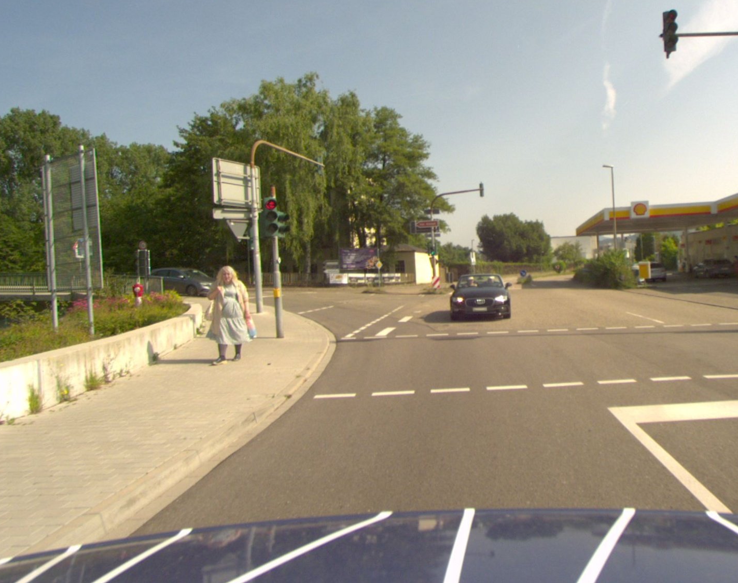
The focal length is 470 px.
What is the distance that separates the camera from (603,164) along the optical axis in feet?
95.9

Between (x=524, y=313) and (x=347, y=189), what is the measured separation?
102ft

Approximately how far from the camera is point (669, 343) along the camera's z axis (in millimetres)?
8171

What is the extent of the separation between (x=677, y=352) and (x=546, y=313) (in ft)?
23.2

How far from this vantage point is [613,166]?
28991 mm

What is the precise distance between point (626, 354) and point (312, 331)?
8.66 m

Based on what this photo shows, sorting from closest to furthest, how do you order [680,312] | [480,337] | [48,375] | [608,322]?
[48,375]
[480,337]
[608,322]
[680,312]

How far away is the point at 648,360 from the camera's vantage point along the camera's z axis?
692cm

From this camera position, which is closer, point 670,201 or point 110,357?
point 110,357

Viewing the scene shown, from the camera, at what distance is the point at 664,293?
762 inches

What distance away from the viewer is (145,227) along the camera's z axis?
43.1 metres

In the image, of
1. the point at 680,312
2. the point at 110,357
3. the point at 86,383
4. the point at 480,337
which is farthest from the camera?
the point at 680,312

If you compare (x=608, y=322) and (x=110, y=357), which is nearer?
(x=110, y=357)

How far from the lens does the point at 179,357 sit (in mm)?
10269

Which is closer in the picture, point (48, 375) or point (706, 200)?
point (48, 375)

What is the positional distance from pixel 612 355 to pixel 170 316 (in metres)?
10.2

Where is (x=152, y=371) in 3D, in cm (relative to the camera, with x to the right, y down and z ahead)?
(-347, 131, 894)

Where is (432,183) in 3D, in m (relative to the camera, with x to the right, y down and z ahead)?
(5.66, -9.26, 40.15)

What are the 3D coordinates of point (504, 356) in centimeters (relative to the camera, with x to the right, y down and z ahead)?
(245, 116, 815)

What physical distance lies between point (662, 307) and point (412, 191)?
26.1 metres

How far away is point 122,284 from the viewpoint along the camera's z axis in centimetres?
2135

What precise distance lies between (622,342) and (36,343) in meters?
10.00

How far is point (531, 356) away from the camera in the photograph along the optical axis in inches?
314
